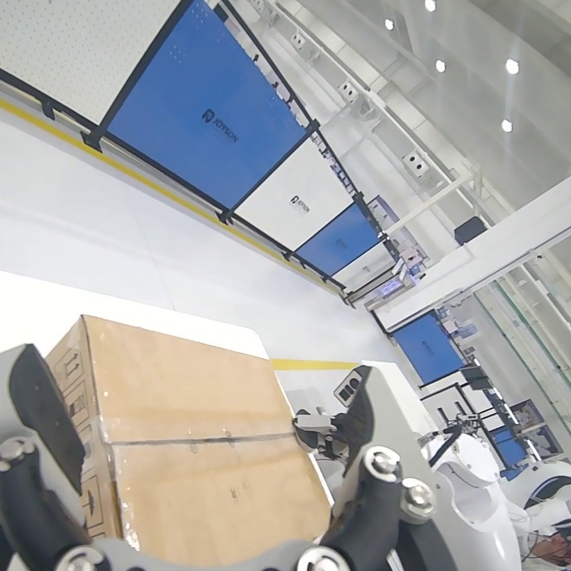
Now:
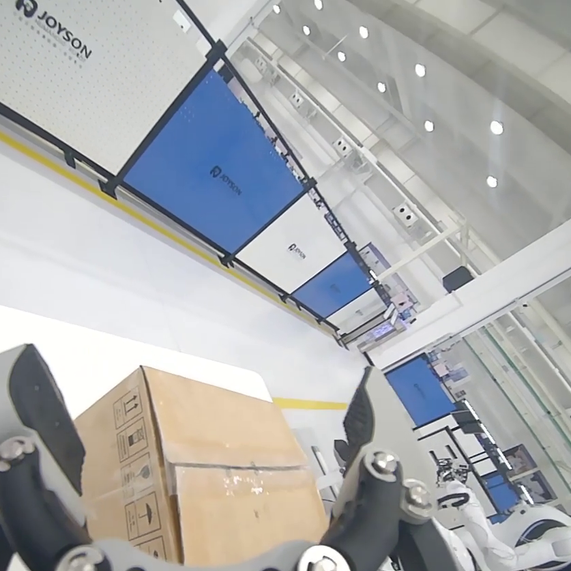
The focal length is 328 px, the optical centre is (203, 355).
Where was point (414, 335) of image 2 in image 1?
[423, 291]
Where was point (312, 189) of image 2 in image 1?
[315, 134]
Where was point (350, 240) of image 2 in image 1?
[357, 191]
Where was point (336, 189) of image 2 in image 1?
[343, 138]
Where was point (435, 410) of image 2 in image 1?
[444, 367]
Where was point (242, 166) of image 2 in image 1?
[238, 109]
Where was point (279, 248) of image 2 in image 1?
[281, 201]
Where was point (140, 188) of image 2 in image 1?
[126, 139]
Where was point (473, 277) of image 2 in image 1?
[485, 228]
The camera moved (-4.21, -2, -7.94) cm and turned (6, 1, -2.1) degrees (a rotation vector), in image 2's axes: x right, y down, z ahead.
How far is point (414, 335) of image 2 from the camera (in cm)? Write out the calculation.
Same point in image 1: (423, 291)
Lens distortion: small
Corrected for the turn = (423, 291) rotated by (-6, -1, 2.1) degrees = (413, 334)
Parallax in x = 413 - 414 = -1 px, too small to triangulate
Depth by eye ≈ 700.0 cm
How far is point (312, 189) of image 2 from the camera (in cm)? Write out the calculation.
Same point in image 1: (315, 134)
Lens distortion: too large to triangulate
Depth by eye ≈ 312.2 cm
